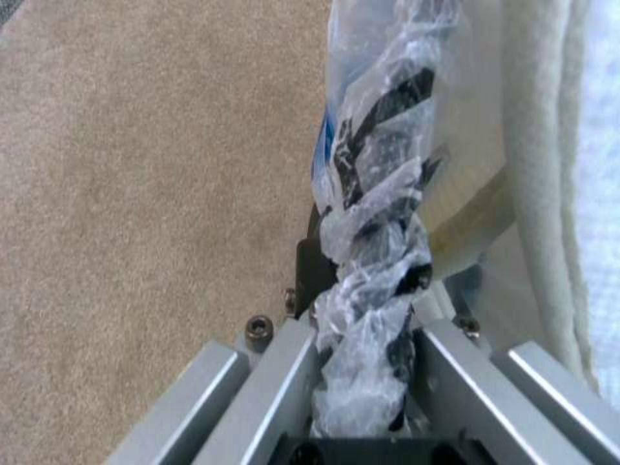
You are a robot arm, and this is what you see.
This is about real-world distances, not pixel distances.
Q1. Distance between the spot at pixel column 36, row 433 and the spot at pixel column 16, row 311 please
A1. 9.5 cm.

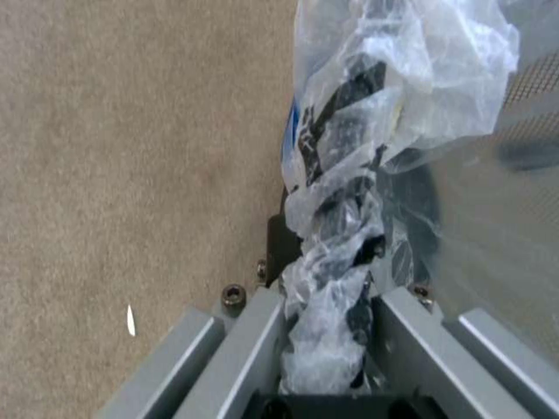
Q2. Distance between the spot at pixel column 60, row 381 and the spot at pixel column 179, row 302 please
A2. 14.5 cm.

